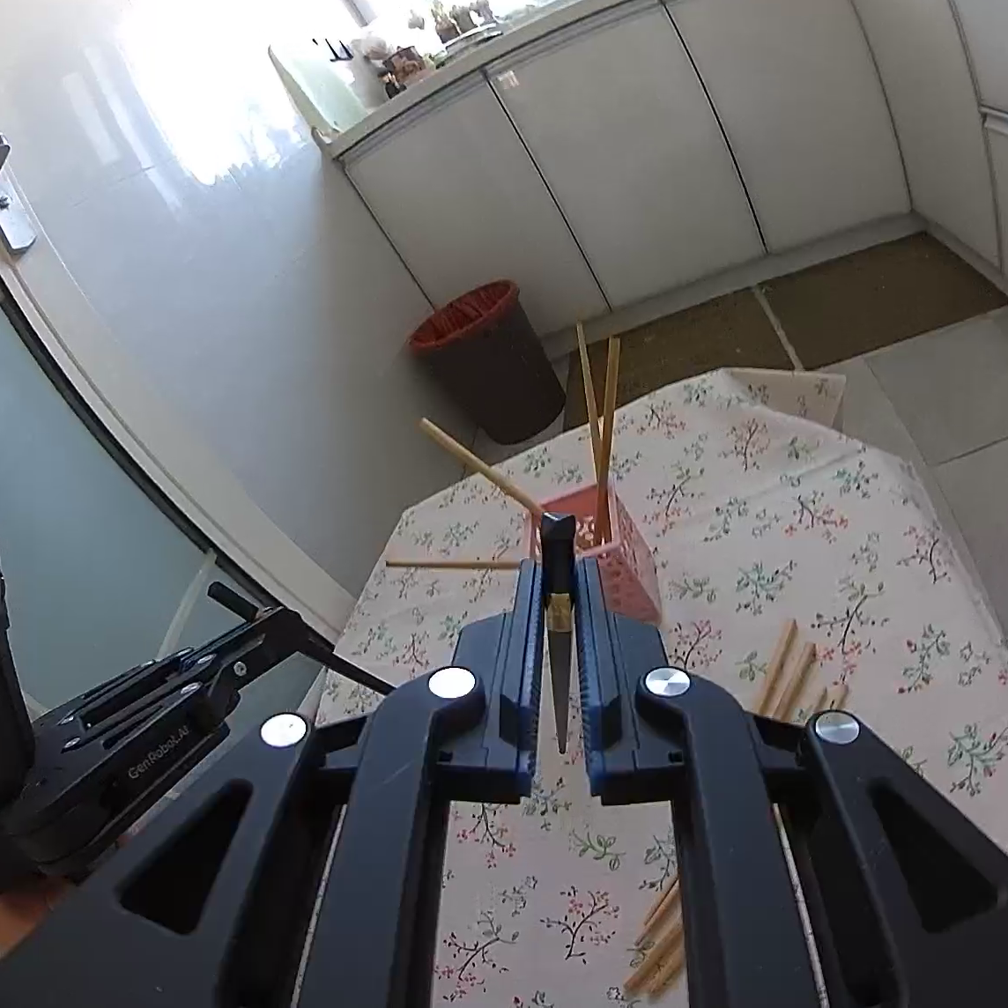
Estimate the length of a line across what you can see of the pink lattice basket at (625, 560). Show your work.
Physical span ≈ 12.7 cm
Opposite edges: (574, 490), (658, 622)
Span in pixels = √((658 - 574)² + (622 - 490)²) = 156 px
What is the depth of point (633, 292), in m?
1.248
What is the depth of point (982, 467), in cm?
60.1
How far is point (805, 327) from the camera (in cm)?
102.0
